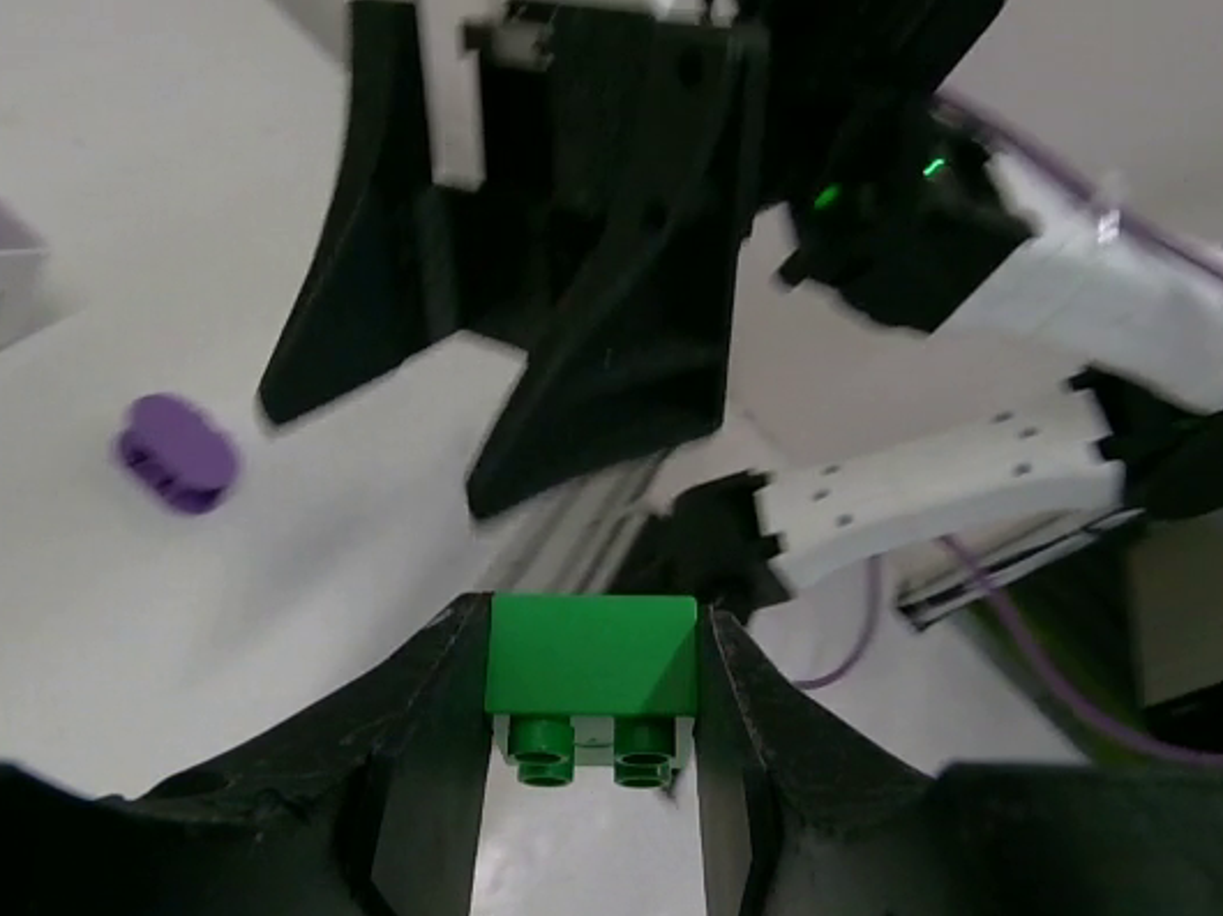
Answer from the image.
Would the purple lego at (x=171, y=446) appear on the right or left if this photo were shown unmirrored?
left
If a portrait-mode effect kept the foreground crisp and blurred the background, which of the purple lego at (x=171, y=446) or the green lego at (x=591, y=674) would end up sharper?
the green lego
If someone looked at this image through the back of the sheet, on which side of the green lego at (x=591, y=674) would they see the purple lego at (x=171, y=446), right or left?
right
